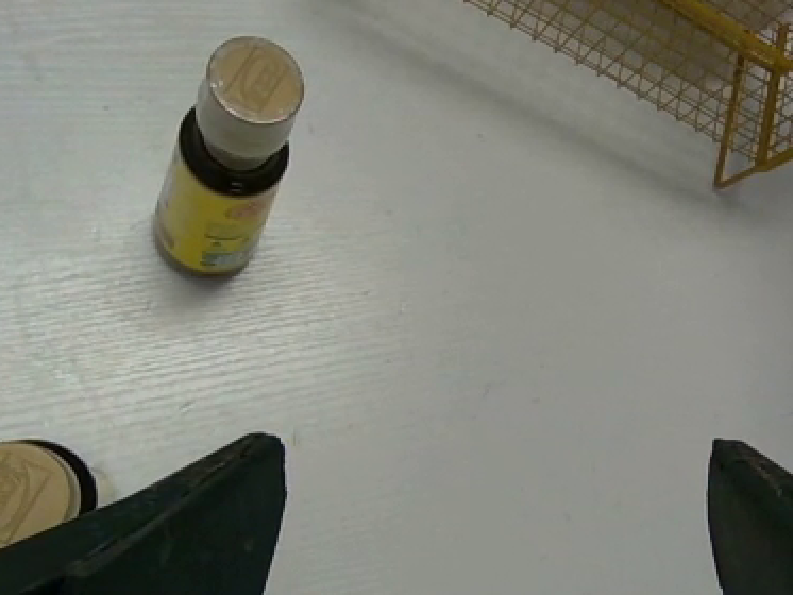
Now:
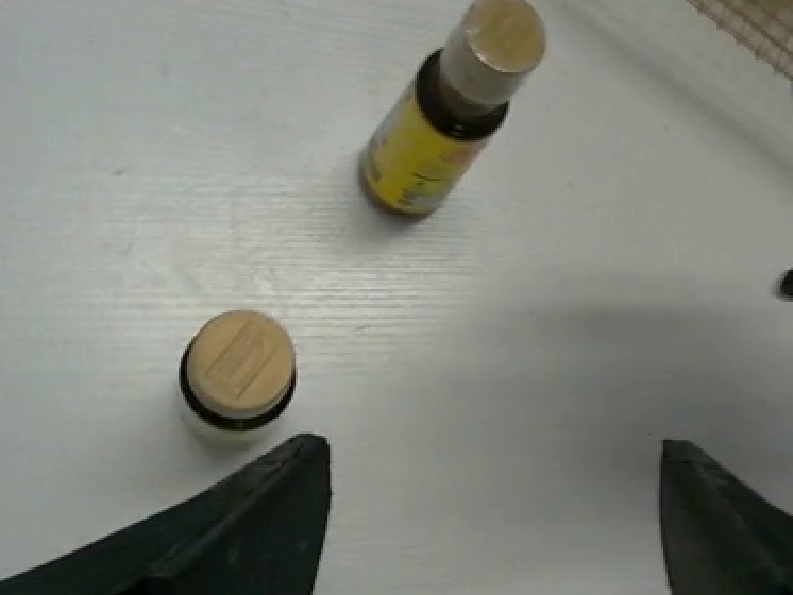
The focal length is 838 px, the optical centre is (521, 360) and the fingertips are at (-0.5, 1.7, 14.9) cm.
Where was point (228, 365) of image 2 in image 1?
out of view
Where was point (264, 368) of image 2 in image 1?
[33, 506]
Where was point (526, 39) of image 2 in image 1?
[280, 83]
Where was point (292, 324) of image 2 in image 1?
[107, 415]
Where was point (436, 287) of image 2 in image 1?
[264, 345]
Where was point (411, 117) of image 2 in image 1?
[184, 180]
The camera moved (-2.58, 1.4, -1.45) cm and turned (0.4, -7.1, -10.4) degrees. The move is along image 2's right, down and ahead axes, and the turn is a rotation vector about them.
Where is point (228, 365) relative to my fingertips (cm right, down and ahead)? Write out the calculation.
In image 1: out of view, so can't triangulate
Depth: about 22.7 cm
Right of the camera = (x - centre x) * depth / focal length = (228 - 521) * 22.7 / 838 = -7.9 cm
Down from the camera = (y - centre y) * depth / focal length = (365 - 360) * 22.7 / 838 = 0.1 cm
Offset = (right, down, depth) - fingertips = (-7.9, 0.1, 22.7) - (-0.5, 1.7, 14.9) = (-7.4, -1.6, 7.8) cm
Between the fingers? no
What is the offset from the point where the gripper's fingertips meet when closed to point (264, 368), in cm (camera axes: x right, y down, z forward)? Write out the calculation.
In image 1: (33, 506)
Lens distortion: small
Corrected for the turn = (33, 506) rotated by (-0.4, 7.1, 10.4) degrees = (145, 427)
Parallax in x = 145 - 264 = -119 px
Pixels from centre = 145 - 521 = -376 px
Depth = (focal length * move right - pixels from centre * move ahead) / parallax = (838 * (-2.58) - (-376) * (-1.45)) / (-119) = (-2162.04 - 545.2) / (-119) = -2707.24 / (-119) = 22.7 cm
Right of the camera = (x - centre x) * depth / focal length = (264 - 521) * 22.7 / 838 = -7.0 cm
Down from the camera = (y - centre y) * depth / focal length = (368 - 360) * 22.7 / 838 = 0.2 cm
Offset = (right, down, depth) - fingertips = (-7.0, 0.2, 22.7) - (-0.5, 1.7, 14.9) = (-6.5, -1.5, 7.8) cm
Between the fingers? no
